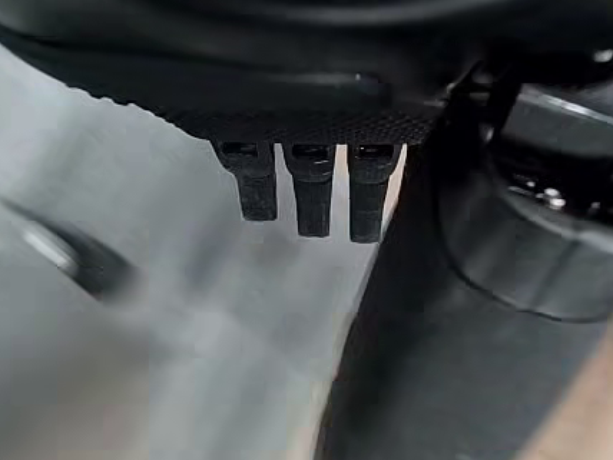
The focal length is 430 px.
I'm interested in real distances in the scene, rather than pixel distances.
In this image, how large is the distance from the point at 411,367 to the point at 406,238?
23 millimetres

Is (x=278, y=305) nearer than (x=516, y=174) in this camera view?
No

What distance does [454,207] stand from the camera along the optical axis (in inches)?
2.41

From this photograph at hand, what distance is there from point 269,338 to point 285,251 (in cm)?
12.3

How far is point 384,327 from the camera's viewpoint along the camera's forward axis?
0.077m

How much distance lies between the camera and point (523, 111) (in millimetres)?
54

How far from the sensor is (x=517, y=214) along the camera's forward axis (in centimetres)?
5.5

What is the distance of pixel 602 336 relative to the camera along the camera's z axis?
0.063 meters

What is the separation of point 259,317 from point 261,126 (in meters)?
0.545

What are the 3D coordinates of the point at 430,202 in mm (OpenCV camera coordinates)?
(19, -4, 65)

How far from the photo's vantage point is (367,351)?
82 mm

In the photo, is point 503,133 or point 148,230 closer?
point 503,133

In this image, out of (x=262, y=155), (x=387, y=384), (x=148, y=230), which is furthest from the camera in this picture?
(x=148, y=230)

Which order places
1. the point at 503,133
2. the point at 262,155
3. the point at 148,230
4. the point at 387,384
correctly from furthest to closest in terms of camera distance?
the point at 148,230 → the point at 262,155 → the point at 387,384 → the point at 503,133

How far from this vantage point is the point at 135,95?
68 mm

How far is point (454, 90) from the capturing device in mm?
60

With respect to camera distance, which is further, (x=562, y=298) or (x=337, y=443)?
(x=337, y=443)

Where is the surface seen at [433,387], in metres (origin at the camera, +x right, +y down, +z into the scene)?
(0.022, 0.028, 0.075)

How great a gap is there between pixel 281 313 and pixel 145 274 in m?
0.184

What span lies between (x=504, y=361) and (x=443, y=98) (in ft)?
0.142

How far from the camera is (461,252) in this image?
62mm

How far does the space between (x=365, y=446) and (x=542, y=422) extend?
0.034m

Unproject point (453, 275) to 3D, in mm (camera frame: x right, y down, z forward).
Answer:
(22, 7, 65)
